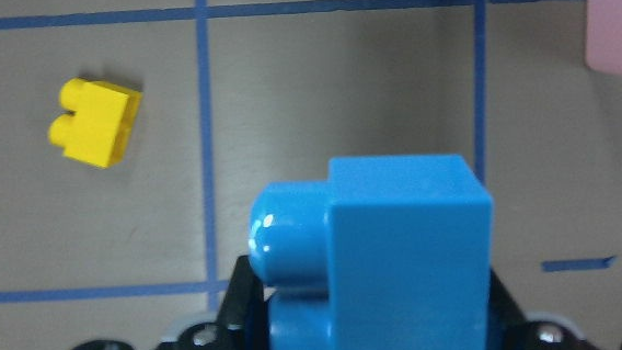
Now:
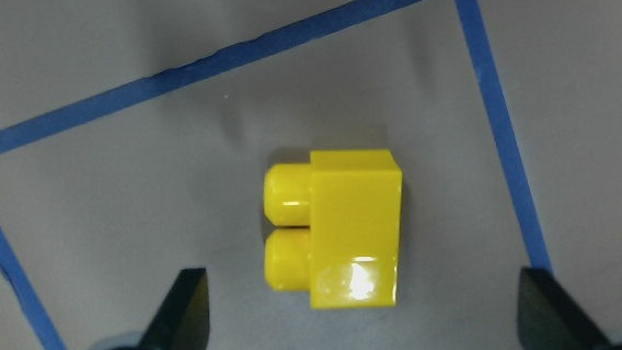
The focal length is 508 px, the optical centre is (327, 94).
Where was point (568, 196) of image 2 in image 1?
[227, 152]
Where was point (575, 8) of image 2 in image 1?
[253, 62]
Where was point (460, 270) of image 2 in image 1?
[163, 169]
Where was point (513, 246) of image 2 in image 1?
[192, 167]
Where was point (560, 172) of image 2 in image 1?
[225, 138]
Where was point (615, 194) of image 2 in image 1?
[250, 160]
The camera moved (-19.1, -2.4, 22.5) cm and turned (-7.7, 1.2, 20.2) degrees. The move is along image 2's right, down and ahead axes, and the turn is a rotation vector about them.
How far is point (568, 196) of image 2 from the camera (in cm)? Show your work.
Same point in image 1: (227, 152)
Lens distortion: small
With the camera's turn undone = (227, 152) rotated by (7.7, -1.2, -20.2) degrees = (231, 118)
Shift in x = 231 - 568 = -337 px
Pixels from centre = 231 - 327 = -96 px
Depth = (focal length * move right - pixels from centre * move ahead) / shift = (508 * (-19.1) - (-96) * 22.5) / (-337) = (-9702.8 - (-2160)) / (-337) = -7542.8 / (-337) = 22.4 cm
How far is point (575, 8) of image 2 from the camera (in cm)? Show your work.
Same point in image 1: (253, 62)
Lens distortion: small
With the camera's turn undone = (253, 62) rotated by (7.7, -1.2, -20.2) degrees = (223, 24)
Shift in x = 223 - 575 = -352 px
Pixels from centre = 223 - 327 = -104 px
Depth = (focal length * move right - pixels from centre * move ahead) / shift = (508 * (-19.1) - (-104) * 22.5) / (-352) = (-9702.8 - (-2340)) / (-352) = -7362.8 / (-352) = 20.9 cm
